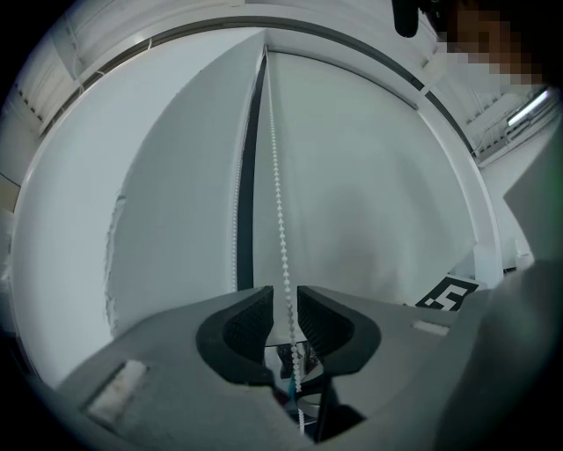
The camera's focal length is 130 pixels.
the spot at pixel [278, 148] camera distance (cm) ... 25.8
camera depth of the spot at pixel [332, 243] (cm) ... 22.1
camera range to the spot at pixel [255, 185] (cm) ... 23.1
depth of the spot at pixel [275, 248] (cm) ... 20.8
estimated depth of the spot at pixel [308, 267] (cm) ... 20.7
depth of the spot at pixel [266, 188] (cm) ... 23.2
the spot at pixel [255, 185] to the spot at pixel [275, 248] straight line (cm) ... 11.8
